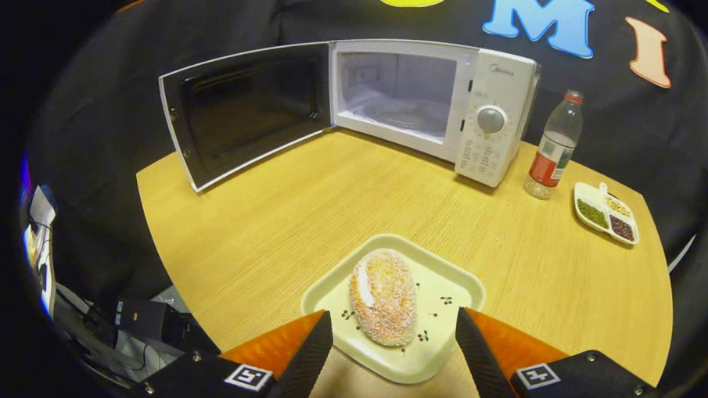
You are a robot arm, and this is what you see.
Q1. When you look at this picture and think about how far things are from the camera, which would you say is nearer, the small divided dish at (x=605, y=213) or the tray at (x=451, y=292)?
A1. the tray

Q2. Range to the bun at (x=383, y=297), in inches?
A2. around 7.4 inches

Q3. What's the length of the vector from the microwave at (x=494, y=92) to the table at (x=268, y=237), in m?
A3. around 0.368 metres

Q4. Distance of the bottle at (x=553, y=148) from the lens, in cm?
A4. around 29.8 centimetres

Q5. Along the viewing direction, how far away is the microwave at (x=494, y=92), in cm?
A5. around 27.1 centimetres

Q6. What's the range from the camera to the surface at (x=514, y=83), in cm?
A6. around 24.3 centimetres

